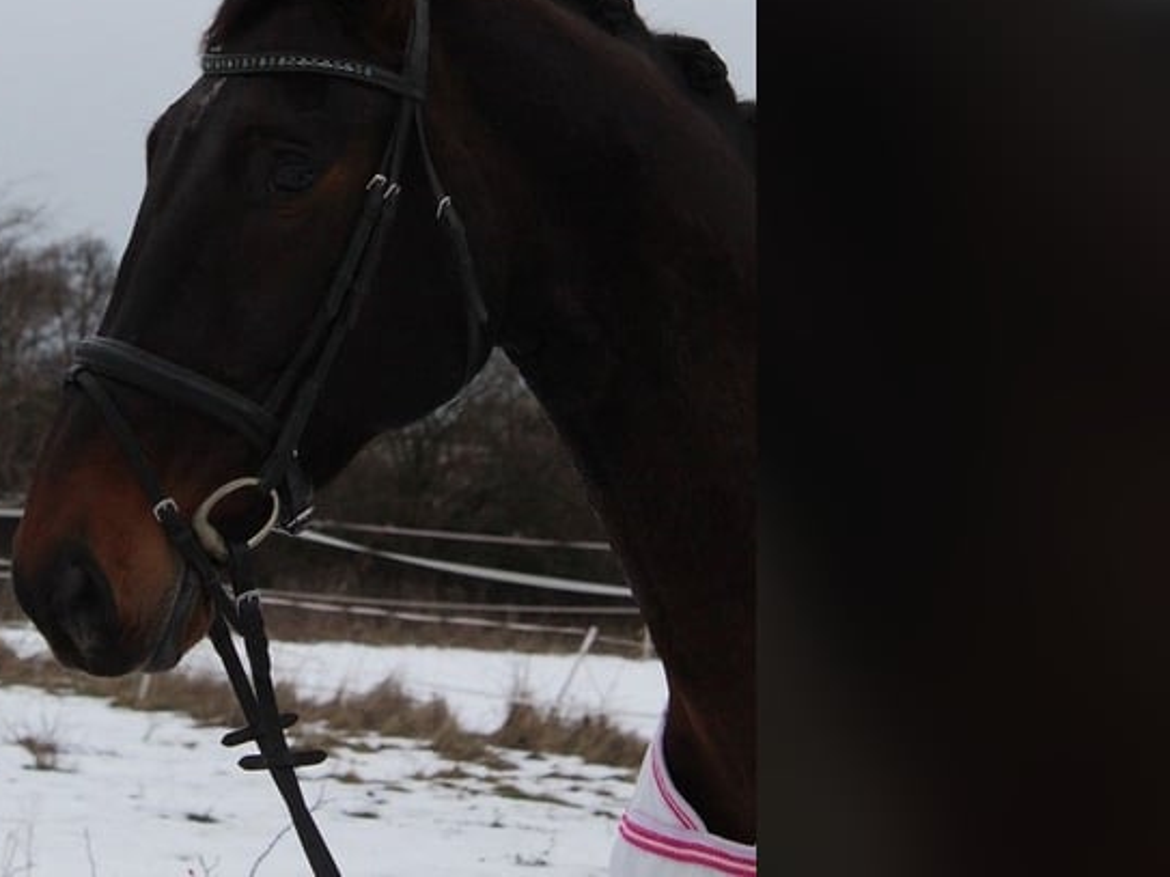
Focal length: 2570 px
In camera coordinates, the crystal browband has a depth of 6.8 feet.
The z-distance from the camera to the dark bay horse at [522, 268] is 6.9 feet.
